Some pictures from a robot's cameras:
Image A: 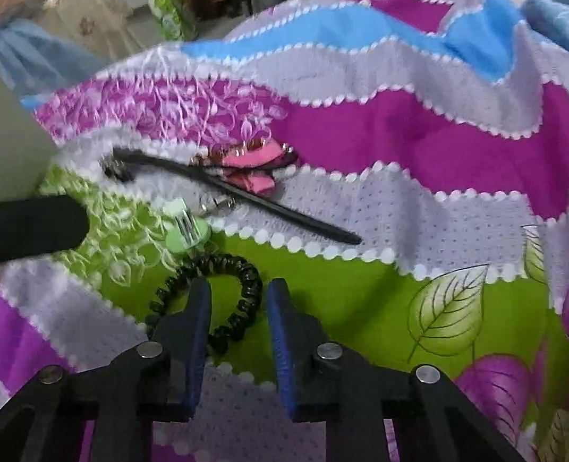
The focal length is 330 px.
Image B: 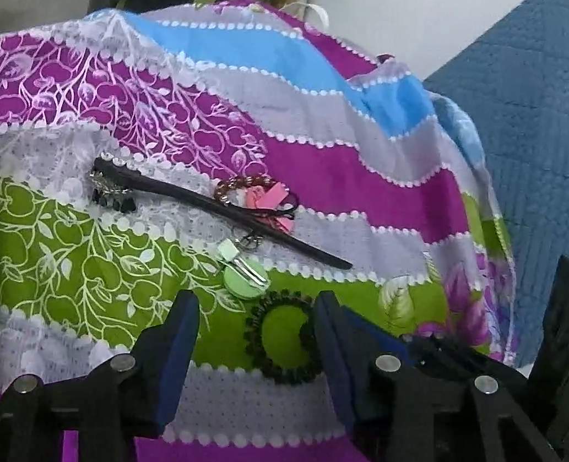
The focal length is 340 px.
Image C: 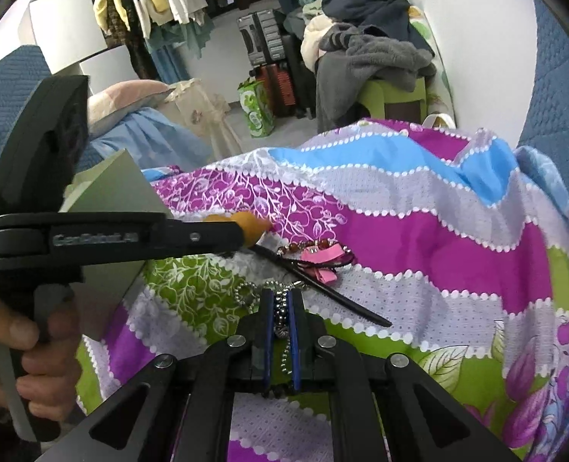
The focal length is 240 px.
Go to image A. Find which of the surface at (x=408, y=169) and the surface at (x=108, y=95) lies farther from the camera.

Looks like the surface at (x=108, y=95).

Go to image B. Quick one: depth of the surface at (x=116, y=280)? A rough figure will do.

Maybe 15cm.

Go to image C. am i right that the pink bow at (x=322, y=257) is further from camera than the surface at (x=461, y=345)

Yes

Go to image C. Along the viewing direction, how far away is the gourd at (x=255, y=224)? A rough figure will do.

The camera is 16cm from the gourd at (x=255, y=224).

